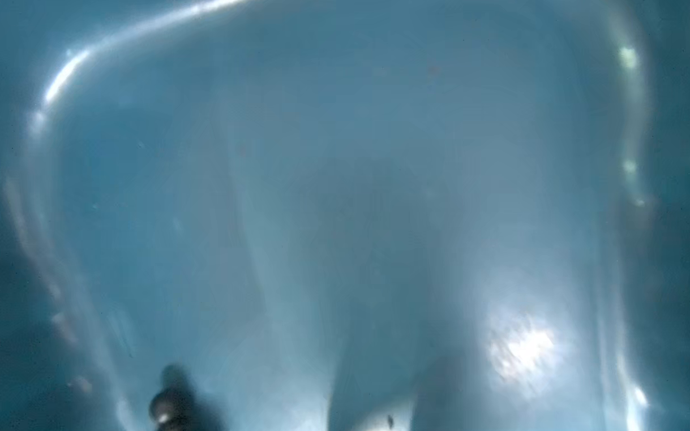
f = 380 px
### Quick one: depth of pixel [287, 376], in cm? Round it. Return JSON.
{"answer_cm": 10}

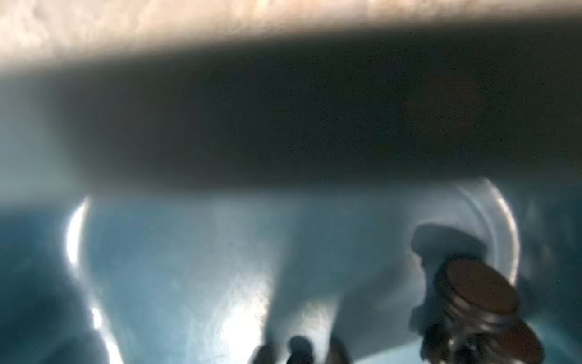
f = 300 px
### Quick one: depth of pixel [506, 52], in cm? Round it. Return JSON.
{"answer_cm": 6}

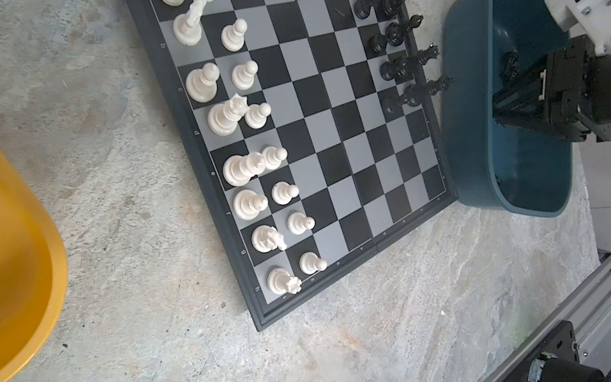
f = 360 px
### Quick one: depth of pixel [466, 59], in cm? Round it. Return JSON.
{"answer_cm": 38}

